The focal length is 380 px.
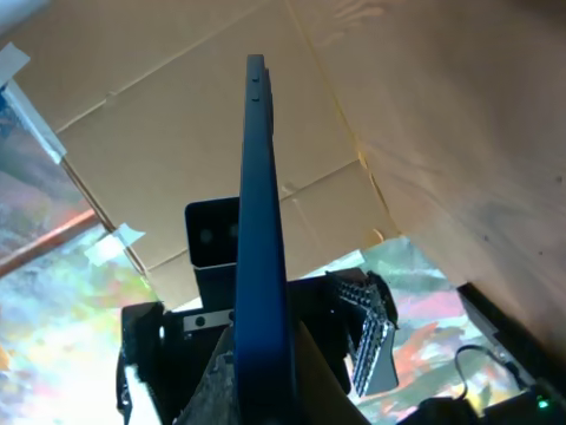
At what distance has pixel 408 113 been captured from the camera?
441 millimetres

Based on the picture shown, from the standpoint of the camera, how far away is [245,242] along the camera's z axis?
84mm

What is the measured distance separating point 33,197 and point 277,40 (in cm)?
64.6

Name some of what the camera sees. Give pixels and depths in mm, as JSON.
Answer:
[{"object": "phone", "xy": [260, 201], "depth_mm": 91}]

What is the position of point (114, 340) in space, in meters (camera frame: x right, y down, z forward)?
(-0.446, 0.340, 0.982)

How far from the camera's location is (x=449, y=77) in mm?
308

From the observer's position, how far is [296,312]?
0.731 ft

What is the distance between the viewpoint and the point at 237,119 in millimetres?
807

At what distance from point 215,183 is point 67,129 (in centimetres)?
33.8

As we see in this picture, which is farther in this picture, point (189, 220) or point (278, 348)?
point (189, 220)

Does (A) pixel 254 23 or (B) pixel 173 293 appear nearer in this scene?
(A) pixel 254 23

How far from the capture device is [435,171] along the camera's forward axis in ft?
1.490

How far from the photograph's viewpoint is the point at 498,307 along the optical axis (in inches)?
19.39

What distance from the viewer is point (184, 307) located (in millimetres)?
950

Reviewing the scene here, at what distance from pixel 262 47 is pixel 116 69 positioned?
0.993 feet

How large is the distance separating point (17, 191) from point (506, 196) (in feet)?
3.078

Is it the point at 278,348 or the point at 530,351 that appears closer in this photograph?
the point at 278,348

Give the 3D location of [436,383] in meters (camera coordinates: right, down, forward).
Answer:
(0.426, 0.475, 1.098)
